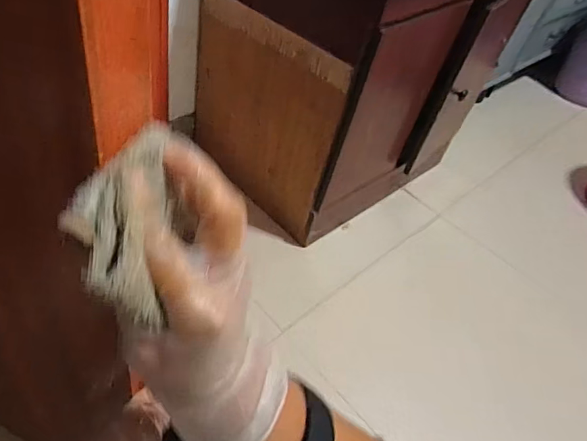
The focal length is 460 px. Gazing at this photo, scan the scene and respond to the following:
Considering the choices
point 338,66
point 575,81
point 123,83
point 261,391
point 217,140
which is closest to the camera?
point 123,83

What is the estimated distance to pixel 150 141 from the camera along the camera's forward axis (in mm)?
198

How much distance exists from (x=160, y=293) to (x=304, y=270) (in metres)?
1.025

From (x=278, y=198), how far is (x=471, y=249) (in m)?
0.601

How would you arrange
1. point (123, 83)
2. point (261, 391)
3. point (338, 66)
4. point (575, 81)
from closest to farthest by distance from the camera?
point (123, 83)
point (261, 391)
point (338, 66)
point (575, 81)

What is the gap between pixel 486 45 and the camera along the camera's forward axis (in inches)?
46.56

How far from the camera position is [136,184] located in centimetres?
19.1

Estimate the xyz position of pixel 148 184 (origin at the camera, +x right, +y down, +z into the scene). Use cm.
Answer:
(-6.6, -1.6, 19.7)

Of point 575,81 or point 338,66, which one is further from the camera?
point 575,81

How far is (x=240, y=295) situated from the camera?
0.225 metres

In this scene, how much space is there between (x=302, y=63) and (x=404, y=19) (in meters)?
0.213

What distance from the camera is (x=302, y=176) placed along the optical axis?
1.066 metres

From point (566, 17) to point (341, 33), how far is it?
114.2cm

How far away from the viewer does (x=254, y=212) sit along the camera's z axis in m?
1.256

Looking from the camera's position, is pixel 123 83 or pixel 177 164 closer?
pixel 123 83

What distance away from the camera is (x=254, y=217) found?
125.9 cm

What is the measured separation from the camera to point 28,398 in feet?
2.683

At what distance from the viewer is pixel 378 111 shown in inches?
39.52

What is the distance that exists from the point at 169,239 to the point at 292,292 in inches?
40.13

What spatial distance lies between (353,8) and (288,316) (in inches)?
28.98

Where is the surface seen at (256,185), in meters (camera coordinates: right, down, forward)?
(-0.105, -0.093, 1.196)

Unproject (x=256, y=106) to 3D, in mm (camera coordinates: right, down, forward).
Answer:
(-94, -273, 1074)

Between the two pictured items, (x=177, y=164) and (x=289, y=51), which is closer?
(x=177, y=164)
